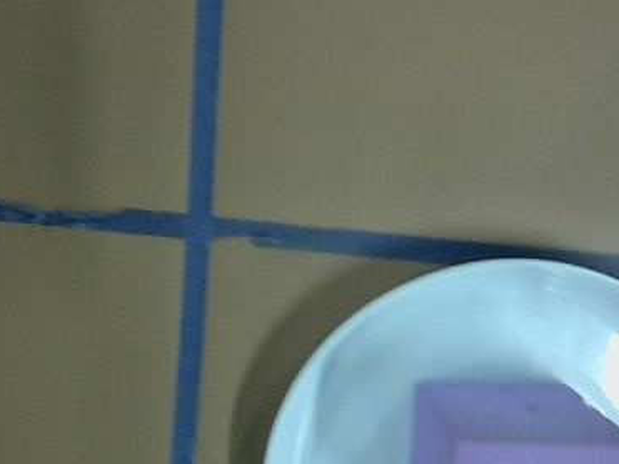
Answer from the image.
Input: Report the depth value at point [536, 187]. Use centimetres.
Output: 30.7
Input: I'd like the distance from the camera to point [157, 79]. Use centimetres.
Output: 28.8
Input: the depth at point [523, 398] in centimetres?
Output: 29.9
Input: Distance of point [179, 7] from the lens in centimetres?
Output: 28.5
Input: How far off is point [541, 326] from point [551, 321] in centimetres?
Output: 0.4
